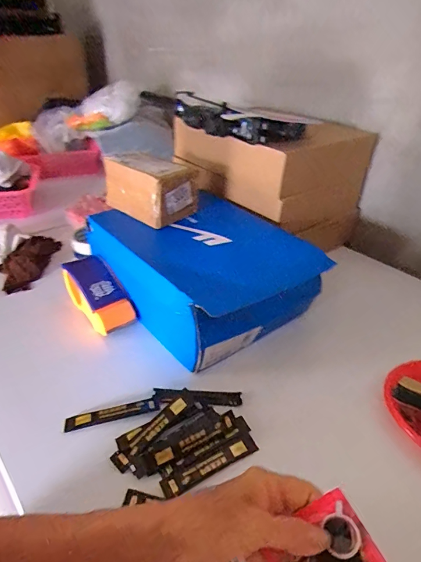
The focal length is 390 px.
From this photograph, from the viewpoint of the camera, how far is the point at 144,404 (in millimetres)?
501

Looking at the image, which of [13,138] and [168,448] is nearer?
[168,448]

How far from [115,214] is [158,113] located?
654mm

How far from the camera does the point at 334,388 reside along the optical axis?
0.585m

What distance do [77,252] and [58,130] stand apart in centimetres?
71.6

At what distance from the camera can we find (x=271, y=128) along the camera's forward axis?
660mm

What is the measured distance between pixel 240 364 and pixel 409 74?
62.0 cm

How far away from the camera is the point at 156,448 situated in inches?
17.49

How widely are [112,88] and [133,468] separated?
1.021 metres

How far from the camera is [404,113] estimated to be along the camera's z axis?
756 mm

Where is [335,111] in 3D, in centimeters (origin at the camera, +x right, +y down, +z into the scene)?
(36.4, -49.2, 113.8)

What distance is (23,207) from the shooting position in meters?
0.981

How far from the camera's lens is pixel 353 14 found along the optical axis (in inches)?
38.89

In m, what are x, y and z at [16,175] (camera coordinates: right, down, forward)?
(-0.517, -0.280, 1.045)

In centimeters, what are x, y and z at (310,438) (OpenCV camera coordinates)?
(12.8, 20.0, 50.0)

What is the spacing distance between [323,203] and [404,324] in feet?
0.942

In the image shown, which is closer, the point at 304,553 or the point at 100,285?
the point at 304,553

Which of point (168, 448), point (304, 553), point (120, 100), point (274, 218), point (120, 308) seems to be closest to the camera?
point (304, 553)

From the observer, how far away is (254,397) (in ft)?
1.767

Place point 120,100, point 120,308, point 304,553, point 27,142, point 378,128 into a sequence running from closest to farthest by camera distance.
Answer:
point 304,553 < point 120,308 < point 378,128 < point 120,100 < point 27,142

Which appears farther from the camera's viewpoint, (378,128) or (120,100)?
(120,100)

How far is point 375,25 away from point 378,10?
0.032 m

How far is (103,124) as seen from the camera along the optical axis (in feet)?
3.962
